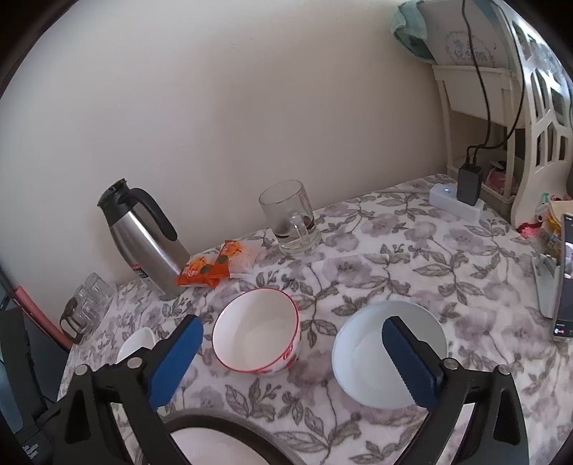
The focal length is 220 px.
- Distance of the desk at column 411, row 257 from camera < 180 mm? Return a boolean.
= False
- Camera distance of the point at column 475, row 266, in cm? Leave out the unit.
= 24.3
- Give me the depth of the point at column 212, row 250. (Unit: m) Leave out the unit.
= 0.525
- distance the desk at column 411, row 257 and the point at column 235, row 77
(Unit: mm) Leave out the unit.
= 471
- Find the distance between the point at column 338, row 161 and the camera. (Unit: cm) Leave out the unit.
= 46.2
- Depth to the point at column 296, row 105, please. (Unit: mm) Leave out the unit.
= 383
